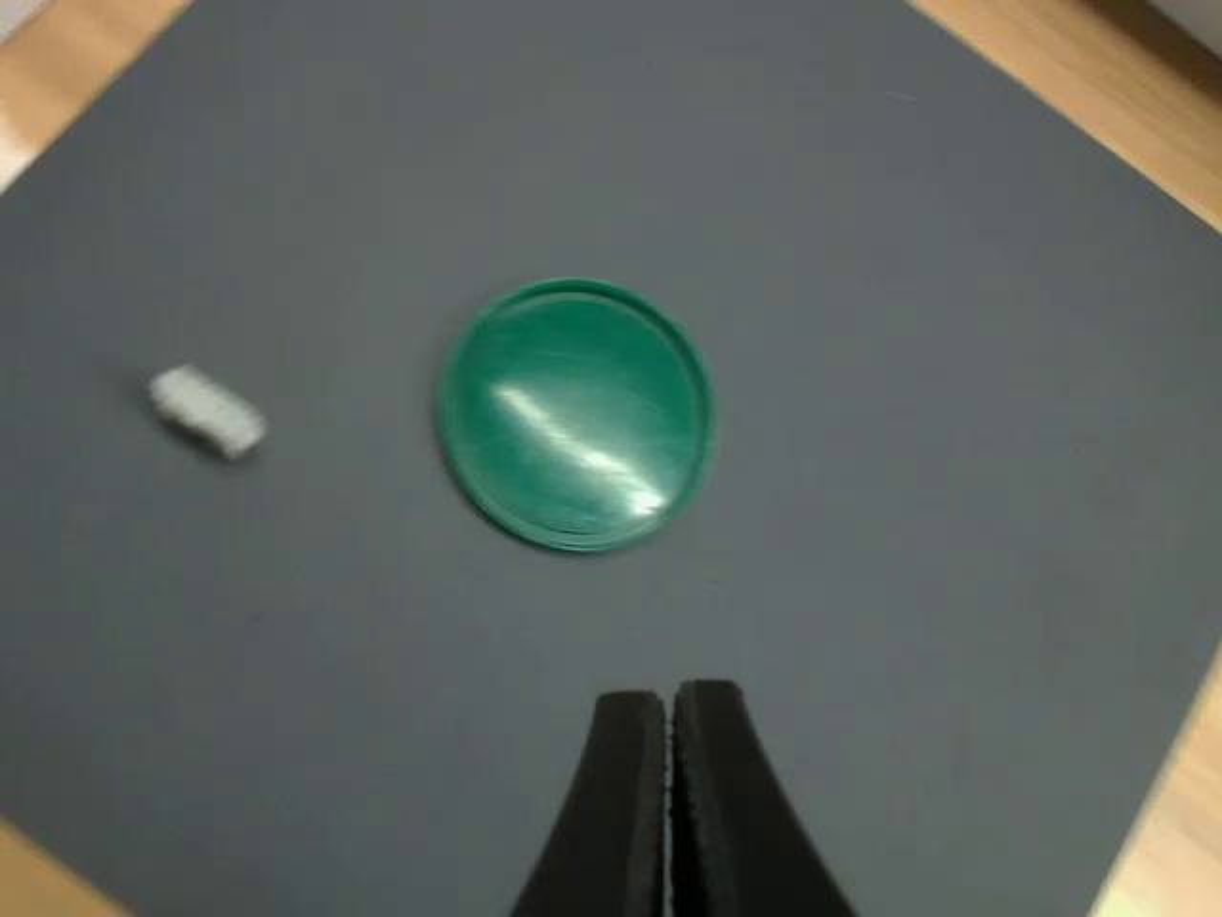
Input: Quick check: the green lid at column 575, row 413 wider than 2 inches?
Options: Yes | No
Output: Yes
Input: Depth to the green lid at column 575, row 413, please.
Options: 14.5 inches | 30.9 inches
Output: 14.5 inches
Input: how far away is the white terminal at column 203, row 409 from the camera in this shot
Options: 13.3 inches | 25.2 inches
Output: 13.3 inches
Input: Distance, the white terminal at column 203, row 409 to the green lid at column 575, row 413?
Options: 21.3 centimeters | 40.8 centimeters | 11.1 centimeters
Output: 11.1 centimeters
